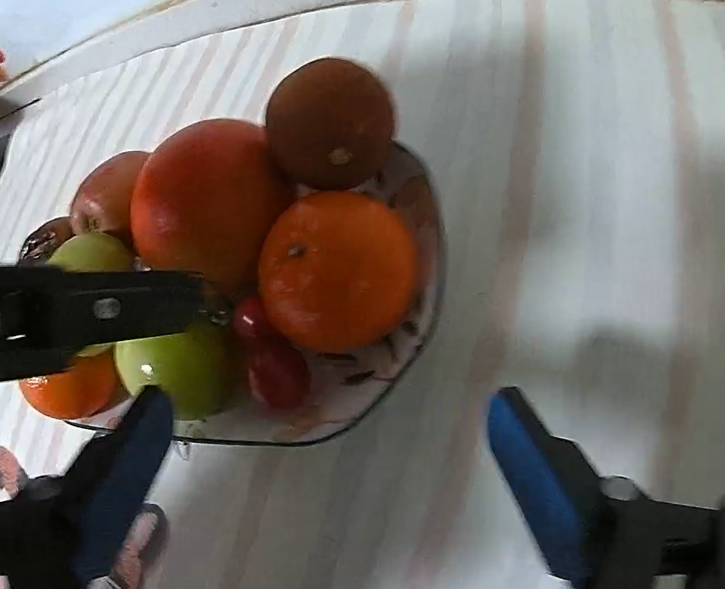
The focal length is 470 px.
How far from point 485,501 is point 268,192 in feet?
0.49

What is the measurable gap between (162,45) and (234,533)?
1.348 feet

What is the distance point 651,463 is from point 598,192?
0.378 feet

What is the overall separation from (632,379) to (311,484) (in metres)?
0.14

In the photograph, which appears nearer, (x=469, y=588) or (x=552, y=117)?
(x=469, y=588)

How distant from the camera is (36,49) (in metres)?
0.41

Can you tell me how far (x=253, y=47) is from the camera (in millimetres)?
314

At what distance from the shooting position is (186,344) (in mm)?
183

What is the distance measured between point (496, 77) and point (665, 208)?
11.2cm

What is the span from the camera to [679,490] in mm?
136

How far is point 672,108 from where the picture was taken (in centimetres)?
17.9

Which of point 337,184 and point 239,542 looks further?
point 239,542

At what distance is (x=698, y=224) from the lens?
0.532 ft

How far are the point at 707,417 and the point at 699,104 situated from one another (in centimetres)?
14.7

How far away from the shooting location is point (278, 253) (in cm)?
16.9

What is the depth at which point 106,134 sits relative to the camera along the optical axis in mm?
365

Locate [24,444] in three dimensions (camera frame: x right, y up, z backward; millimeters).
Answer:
(-259, -123, -283)

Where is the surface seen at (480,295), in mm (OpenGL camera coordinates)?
(49, -1, -193)

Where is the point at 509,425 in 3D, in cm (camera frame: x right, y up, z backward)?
(3.3, -2.9, -9.9)

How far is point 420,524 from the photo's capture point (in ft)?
0.56

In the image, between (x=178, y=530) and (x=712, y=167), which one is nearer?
(x=712, y=167)

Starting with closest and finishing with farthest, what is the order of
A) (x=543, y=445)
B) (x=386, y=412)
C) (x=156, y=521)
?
1. (x=543, y=445)
2. (x=386, y=412)
3. (x=156, y=521)

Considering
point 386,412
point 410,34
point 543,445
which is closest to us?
point 543,445
